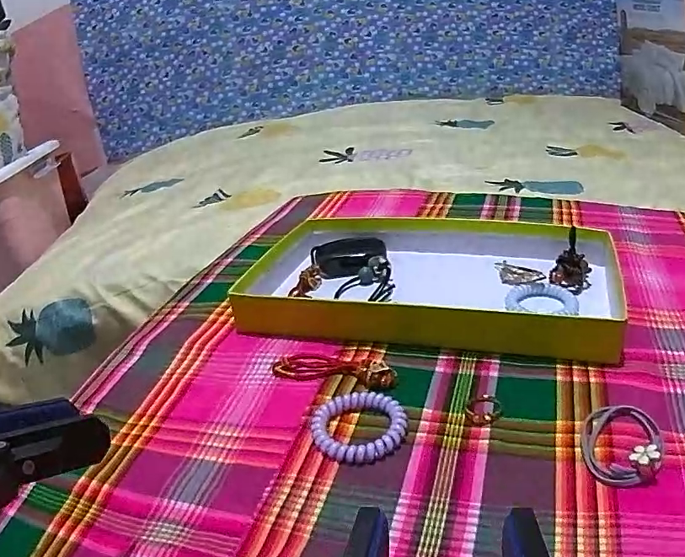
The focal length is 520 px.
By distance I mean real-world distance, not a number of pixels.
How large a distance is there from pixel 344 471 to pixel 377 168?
33.06 inches

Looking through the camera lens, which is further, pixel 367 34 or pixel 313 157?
pixel 367 34

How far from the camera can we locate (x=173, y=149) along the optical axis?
1468mm

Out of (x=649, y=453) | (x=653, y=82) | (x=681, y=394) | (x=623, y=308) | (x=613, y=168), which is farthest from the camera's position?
(x=653, y=82)

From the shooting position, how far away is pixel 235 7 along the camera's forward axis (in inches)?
56.00

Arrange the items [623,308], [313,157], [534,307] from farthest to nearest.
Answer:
[313,157] → [534,307] → [623,308]

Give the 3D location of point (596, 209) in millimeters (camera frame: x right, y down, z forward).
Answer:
(273, -87, 524)

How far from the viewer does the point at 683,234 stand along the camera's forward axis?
0.450 meters

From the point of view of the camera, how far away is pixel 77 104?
1.477 m

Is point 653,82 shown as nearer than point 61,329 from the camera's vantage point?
No

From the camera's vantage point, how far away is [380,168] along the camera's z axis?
1.026m

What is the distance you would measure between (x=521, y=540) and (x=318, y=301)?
268 mm

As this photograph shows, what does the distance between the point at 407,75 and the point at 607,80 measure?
692mm

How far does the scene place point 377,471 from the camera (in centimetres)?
25.1

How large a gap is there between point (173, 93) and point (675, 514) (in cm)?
167.1

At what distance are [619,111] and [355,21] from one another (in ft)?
2.840

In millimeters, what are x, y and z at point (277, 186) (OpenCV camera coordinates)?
(-128, -180, 997)

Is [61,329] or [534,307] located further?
[61,329]

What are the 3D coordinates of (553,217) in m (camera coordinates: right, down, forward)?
(0.217, -0.070, 0.512)

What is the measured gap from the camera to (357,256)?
0.442m

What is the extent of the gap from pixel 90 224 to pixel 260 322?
0.818 metres

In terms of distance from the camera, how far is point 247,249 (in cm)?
54.1

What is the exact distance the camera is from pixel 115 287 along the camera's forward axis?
0.723 meters
